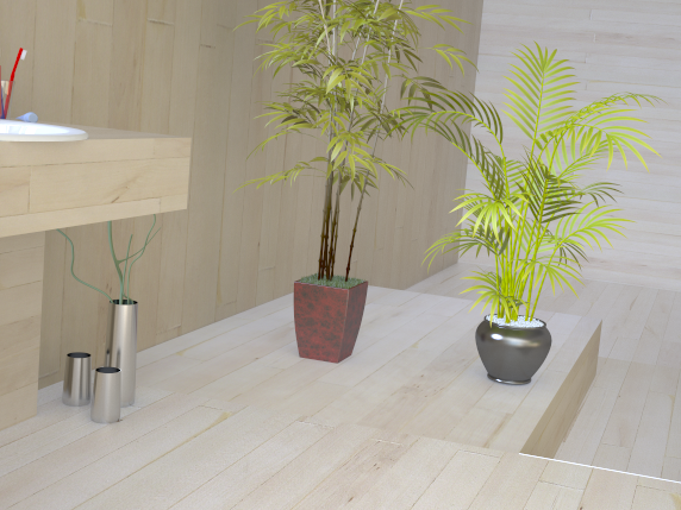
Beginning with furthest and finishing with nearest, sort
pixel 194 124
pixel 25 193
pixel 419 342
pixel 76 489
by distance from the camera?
pixel 419 342 > pixel 194 124 > pixel 76 489 > pixel 25 193

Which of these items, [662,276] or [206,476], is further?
[662,276]

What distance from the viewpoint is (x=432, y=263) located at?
7.14m

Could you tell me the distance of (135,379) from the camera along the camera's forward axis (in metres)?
3.00

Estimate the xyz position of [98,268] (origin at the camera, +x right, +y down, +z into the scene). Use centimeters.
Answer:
(-74, 4, 329)

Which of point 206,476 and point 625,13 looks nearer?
point 206,476

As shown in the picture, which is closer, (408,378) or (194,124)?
(408,378)

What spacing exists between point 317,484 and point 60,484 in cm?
57

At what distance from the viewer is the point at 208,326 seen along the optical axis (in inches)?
158

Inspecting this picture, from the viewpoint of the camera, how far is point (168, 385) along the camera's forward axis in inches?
127

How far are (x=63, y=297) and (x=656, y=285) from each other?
5205 millimetres

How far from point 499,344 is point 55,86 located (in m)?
1.58

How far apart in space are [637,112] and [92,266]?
5.02 metres

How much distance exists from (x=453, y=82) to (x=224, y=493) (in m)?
5.02

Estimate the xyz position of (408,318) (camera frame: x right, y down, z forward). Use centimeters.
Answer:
(29, 27, 444)

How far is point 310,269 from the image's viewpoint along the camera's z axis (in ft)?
16.3

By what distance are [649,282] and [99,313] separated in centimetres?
500

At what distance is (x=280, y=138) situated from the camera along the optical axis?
4.45 metres

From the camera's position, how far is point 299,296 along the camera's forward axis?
11.8 ft

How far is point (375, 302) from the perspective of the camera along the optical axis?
15.5ft

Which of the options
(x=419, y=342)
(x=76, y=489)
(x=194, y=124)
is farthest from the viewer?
(x=419, y=342)

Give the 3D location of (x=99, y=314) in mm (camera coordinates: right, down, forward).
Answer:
(-740, 183, 3328)

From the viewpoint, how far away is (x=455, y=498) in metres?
2.47
